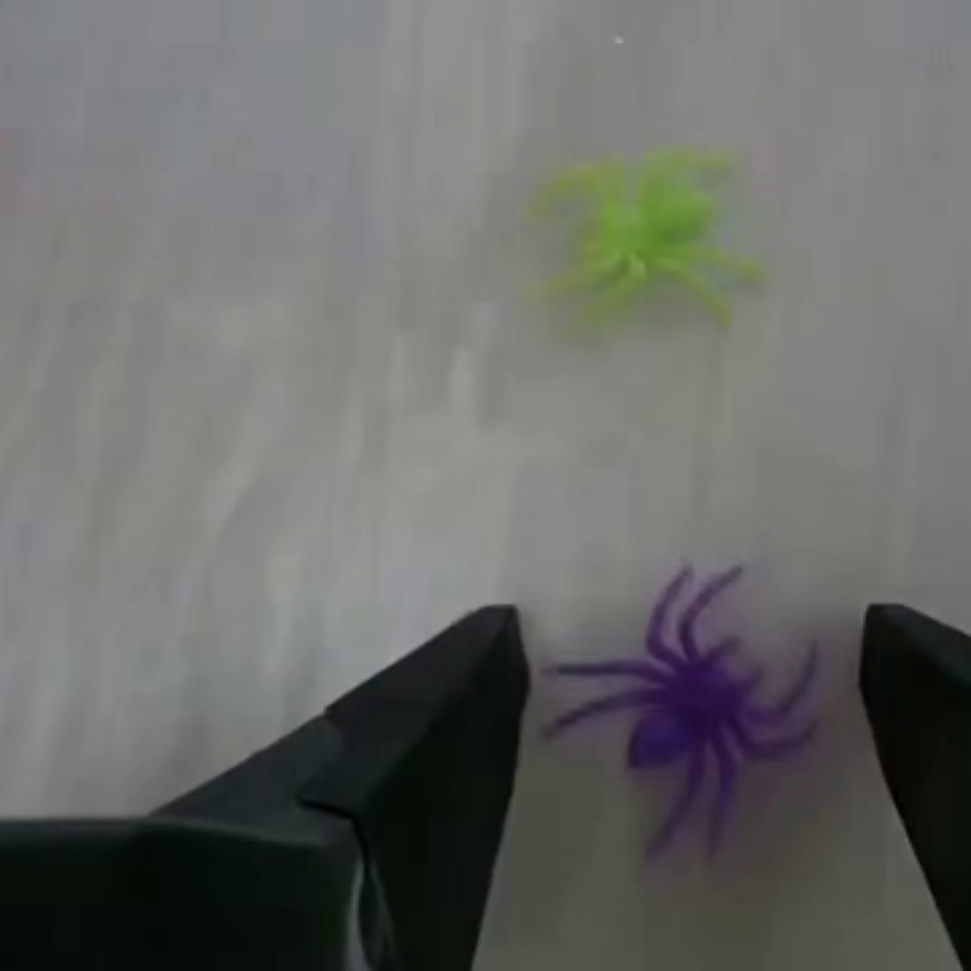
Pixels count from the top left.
Say whether the light green spider located at x=643, y=233 appears up or down from the purple spider located at x=686, y=705 in the image. Answer: up
After a forward step of 0.08 m, would the gripper's fingertips sit short of the light green spider located at x=643, y=233? Answer: no
